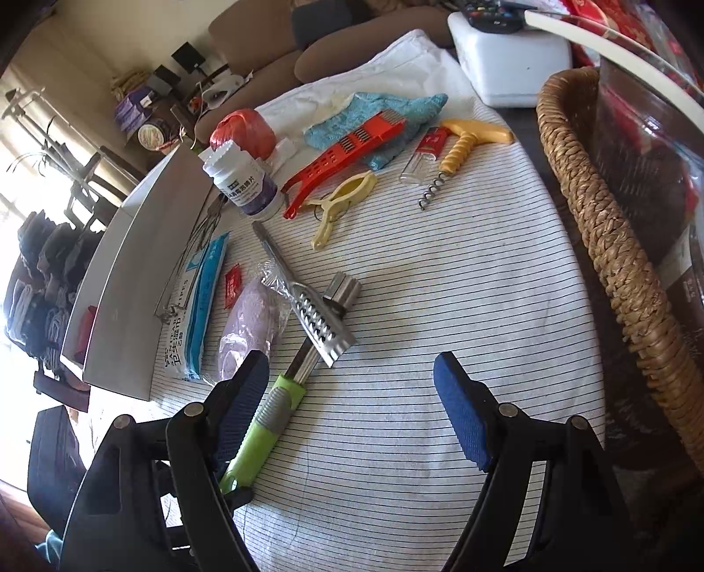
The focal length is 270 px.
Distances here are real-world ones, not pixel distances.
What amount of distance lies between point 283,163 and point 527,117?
0.31 meters

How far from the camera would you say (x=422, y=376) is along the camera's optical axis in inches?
5.91

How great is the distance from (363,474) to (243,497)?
97 millimetres

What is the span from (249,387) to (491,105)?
0.33m

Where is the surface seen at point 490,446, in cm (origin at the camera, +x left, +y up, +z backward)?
(-4.1, -4.7, -6.1)

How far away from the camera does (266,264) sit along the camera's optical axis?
9.92 inches

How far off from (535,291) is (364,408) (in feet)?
0.42

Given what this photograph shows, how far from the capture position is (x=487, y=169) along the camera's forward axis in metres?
0.19

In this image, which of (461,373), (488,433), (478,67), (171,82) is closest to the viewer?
(488,433)

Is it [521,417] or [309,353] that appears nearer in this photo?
[521,417]

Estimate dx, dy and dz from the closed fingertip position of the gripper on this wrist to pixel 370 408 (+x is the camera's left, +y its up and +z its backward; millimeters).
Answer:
(-12, -40, -25)

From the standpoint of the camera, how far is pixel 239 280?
0.26m

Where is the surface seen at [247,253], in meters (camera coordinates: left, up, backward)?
(0.112, 0.033, -0.282)

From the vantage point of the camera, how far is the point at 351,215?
0.774 feet

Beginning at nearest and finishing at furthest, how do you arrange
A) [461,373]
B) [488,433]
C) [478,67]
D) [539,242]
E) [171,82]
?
1. [488,433]
2. [461,373]
3. [539,242]
4. [478,67]
5. [171,82]

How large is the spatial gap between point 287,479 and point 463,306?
16.8cm

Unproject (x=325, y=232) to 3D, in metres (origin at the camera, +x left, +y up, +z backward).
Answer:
(0.021, 0.044, -0.232)

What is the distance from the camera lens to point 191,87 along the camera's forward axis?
1.35m

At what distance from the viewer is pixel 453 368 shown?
0.10 m

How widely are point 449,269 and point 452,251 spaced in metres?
0.01

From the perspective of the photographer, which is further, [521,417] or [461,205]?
[461,205]

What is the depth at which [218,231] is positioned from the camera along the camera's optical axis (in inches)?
13.18

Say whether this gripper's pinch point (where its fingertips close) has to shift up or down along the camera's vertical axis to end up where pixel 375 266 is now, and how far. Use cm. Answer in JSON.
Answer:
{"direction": "up", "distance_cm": 4.9}

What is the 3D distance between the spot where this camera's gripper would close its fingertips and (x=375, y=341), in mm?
47

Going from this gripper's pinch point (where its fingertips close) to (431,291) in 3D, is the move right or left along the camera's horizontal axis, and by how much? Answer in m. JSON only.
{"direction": "right", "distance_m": 0.052}

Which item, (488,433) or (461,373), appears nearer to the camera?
(488,433)

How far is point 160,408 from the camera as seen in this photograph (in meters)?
0.24
